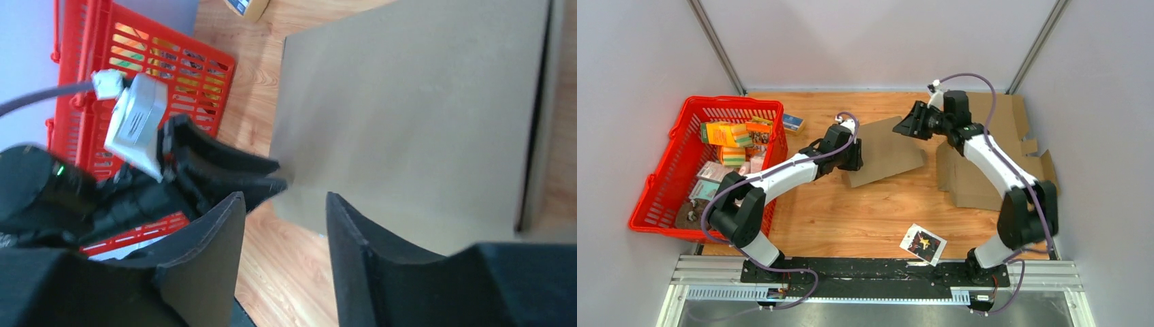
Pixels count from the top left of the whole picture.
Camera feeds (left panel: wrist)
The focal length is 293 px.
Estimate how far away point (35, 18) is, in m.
0.554
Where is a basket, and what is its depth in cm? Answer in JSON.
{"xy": [156, 68], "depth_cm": 44.1}
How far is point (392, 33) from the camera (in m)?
0.261
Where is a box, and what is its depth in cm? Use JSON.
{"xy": [408, 116], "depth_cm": 24.6}
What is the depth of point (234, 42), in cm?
54.9
